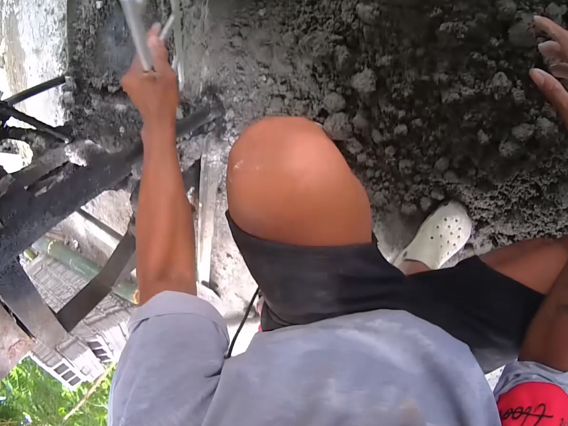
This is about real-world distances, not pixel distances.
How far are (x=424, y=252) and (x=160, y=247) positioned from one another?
48.9 centimetres

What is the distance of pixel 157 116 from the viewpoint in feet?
1.089

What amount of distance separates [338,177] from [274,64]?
0.439m

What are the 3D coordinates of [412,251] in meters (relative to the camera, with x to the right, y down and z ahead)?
(0.277, 0.077, 0.572)

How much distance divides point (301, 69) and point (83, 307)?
0.671 metres

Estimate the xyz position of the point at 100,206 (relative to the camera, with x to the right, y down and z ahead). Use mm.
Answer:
(-762, -35, 1041)

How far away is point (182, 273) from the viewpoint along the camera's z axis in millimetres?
356

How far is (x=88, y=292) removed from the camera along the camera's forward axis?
0.509m

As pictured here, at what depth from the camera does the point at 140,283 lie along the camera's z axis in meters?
0.327

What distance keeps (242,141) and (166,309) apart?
175 mm

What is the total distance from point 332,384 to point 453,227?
0.459 metres

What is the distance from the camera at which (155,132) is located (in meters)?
0.343

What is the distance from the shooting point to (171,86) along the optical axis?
0.313 m

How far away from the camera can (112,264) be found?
0.579m

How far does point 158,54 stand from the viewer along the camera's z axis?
28.6 cm

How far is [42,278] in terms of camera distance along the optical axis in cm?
124.9

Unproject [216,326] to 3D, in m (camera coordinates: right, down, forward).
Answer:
(-0.065, 0.113, 0.270)
